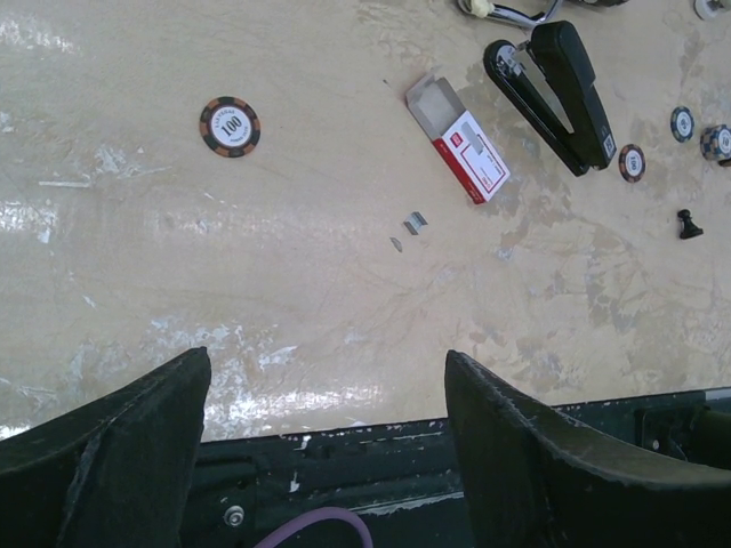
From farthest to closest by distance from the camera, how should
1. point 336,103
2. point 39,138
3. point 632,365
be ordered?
point 632,365 > point 336,103 > point 39,138

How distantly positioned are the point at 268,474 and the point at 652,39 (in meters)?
0.576

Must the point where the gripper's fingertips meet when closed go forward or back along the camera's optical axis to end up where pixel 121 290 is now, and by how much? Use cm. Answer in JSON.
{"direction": "forward", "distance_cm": 14.8}

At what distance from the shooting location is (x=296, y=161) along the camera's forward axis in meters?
0.346

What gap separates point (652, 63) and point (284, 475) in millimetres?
553

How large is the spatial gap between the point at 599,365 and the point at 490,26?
341mm

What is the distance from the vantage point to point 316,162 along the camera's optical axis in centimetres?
35.4

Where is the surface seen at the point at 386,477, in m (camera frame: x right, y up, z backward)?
(0.016, -0.159, -0.380)

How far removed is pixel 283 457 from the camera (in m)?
0.342

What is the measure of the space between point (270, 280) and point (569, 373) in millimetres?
313

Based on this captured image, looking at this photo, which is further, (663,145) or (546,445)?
(663,145)

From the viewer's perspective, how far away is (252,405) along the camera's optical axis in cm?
33.4

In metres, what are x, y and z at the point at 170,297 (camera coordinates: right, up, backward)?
(-0.124, -0.015, -0.309)

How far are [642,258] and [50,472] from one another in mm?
574

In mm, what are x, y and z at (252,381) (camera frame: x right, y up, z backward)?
(-77, -74, -334)

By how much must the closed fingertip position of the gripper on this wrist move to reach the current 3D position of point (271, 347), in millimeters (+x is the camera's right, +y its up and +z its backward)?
(-54, -26, -192)

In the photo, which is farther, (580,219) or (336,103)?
(580,219)

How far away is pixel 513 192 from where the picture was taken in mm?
442

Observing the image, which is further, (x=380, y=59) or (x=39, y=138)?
(x=380, y=59)

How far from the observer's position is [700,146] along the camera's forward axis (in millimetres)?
575

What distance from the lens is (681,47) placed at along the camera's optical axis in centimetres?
55.5

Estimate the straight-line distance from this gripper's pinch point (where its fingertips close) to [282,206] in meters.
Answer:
0.213

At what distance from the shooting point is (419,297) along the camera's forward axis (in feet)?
1.302

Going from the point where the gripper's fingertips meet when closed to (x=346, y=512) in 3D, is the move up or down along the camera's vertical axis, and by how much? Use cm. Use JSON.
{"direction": "down", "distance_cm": 13.7}

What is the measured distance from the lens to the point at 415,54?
0.391 m

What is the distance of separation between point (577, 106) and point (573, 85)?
0.076 ft

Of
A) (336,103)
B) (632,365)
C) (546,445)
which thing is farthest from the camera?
(632,365)
